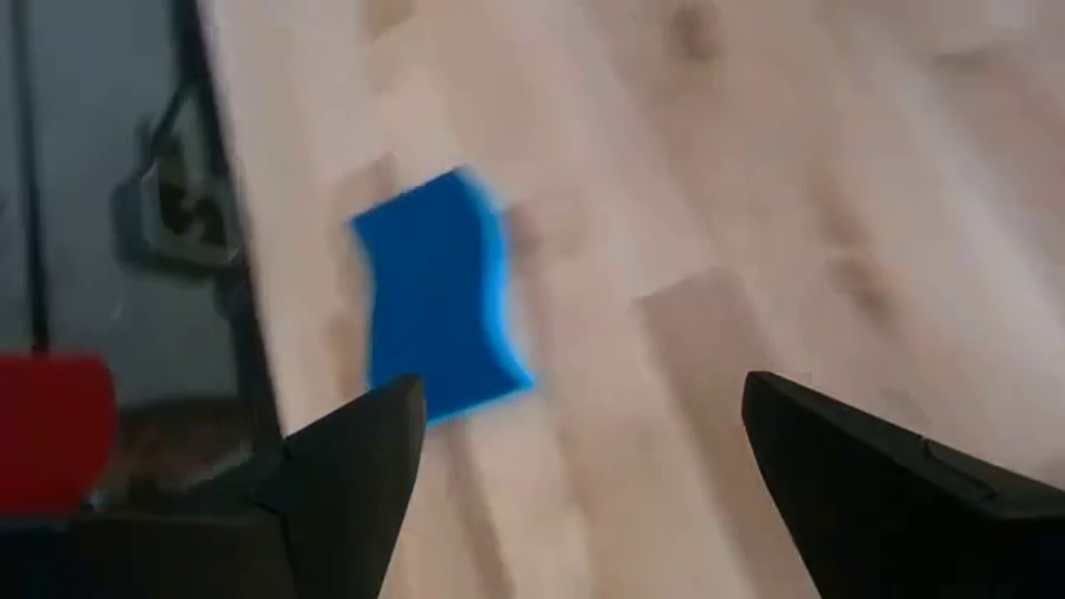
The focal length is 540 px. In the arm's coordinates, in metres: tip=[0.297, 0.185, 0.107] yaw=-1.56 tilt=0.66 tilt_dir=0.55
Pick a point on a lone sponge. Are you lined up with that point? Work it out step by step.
Lone sponge: pixel (436, 301)
Going straight down, the gripper lands at: (677, 399)
Error right in the picture ≈ -0.100 m
Error up in the picture ≈ 0.043 m
Picture right, in the arm's axes = (cos(yaw), sin(yaw)) = (cos(-1.56), sin(-1.56)) = (0.011, -1.000)
Picture up, in the arm's axes = (-sin(yaw), cos(yaw)) = (1.000, 0.011)
Move = error right * picture right + error up * picture up = -0.100 * (0.011, -1.000) + 0.043 * (1.000, 0.011) = (0.042, 0.100) m
Goal = tip + move = (0.297, 0.185) + (0.042, 0.100) = (0.339, 0.285) m
Length of the move = sqrt(0.042^2 + 0.100^2) = 0.108 m
Lined up (within 0.02 m)? 0.108 >= 0.02, so no
